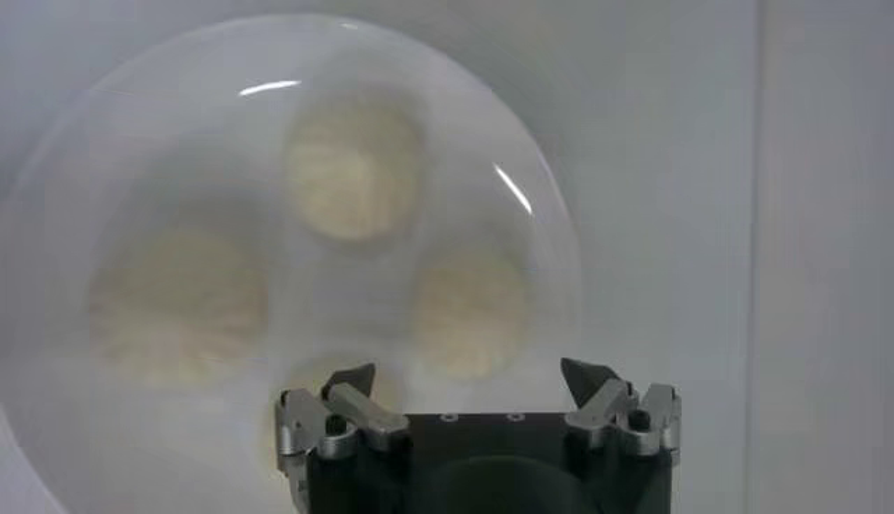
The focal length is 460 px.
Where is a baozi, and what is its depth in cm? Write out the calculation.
Location: (471, 313)
Opposite edges: (470, 247), (470, 379)
Span in pixels = 379 - 247 = 132 px
True span ≈ 8.6 cm
Depth = focal length × true span / span in pixels = 460 × 8.6 / 132 = 30.0 cm
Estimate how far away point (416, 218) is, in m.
0.29
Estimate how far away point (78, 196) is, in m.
0.22
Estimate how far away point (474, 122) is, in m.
0.29
